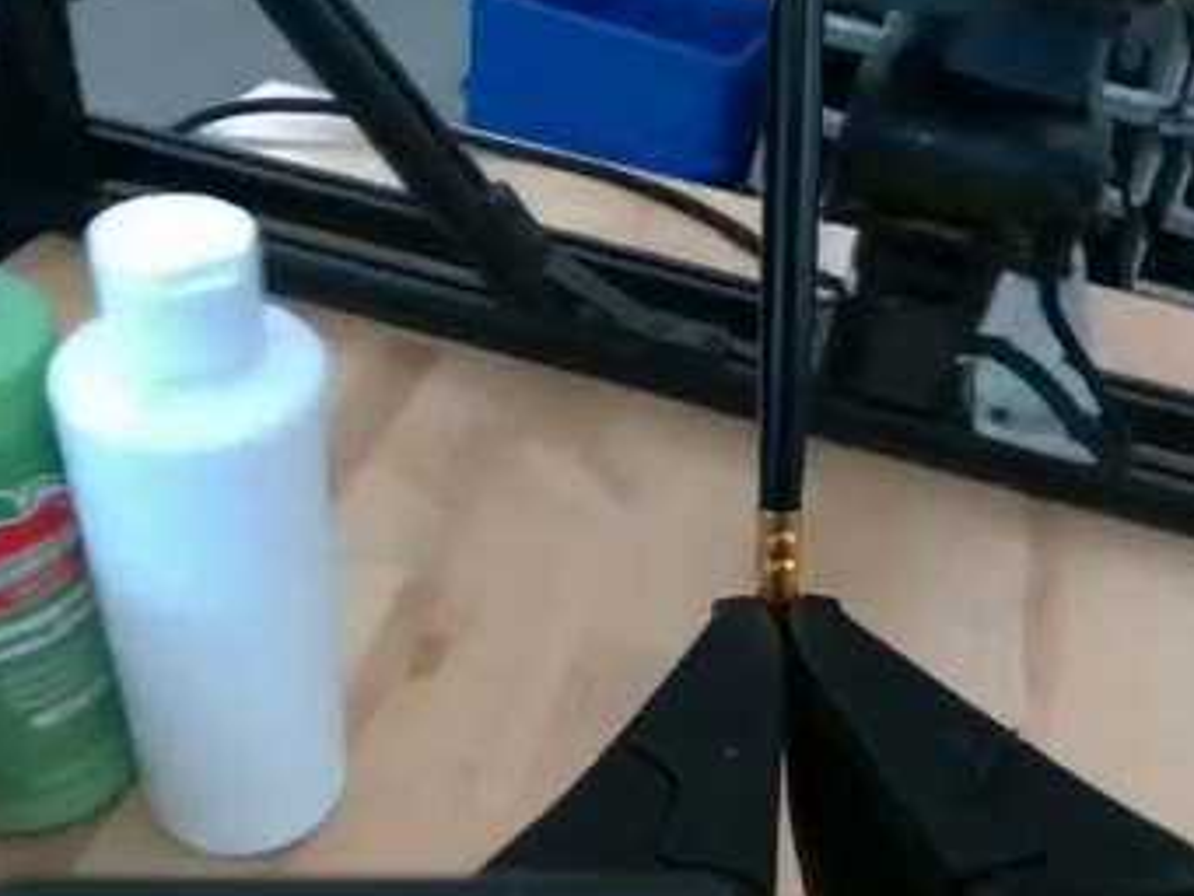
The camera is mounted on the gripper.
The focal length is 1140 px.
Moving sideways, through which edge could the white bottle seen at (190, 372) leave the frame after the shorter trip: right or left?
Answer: left
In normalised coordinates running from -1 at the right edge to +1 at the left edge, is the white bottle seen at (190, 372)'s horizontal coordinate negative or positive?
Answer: positive
